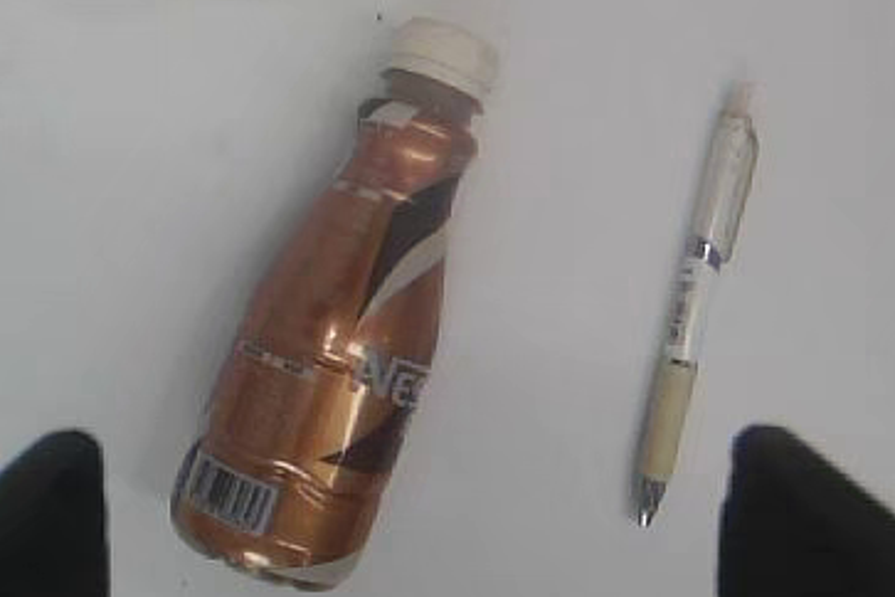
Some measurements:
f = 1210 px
the bottle at (279, 484) separation from fingertips (cm): 21.6
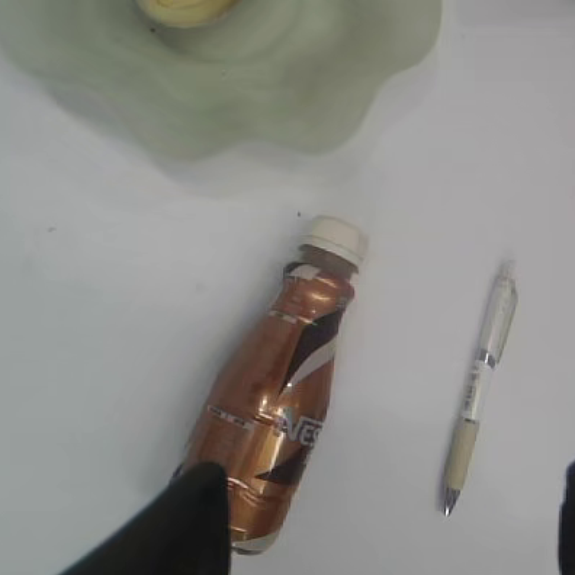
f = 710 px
the bottle at (260, 421) separation from fingertips (cm): 21.4
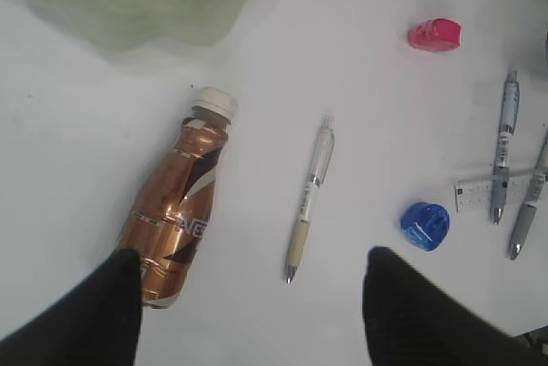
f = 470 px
the bottle at (166, 221) separation from fingertips (cm): 21.4
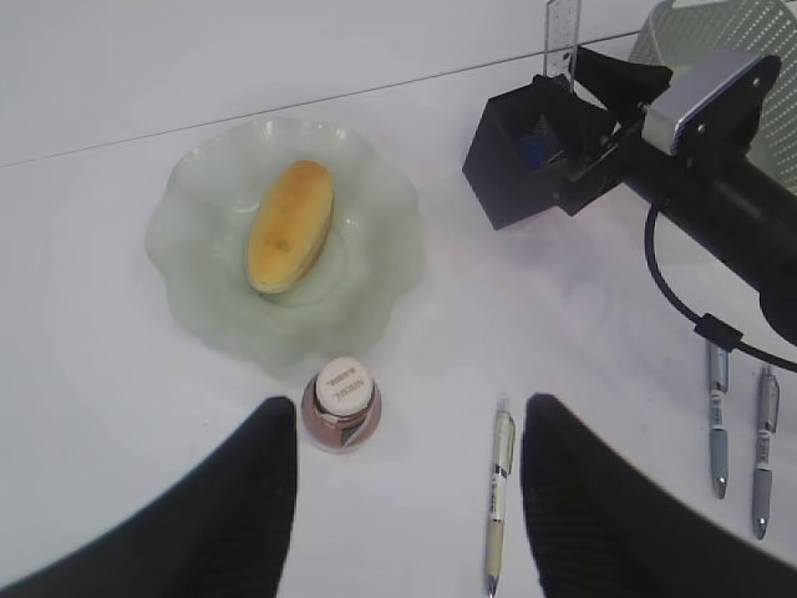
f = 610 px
the pen at (504, 426) separation from fingertips (cm): 40.1
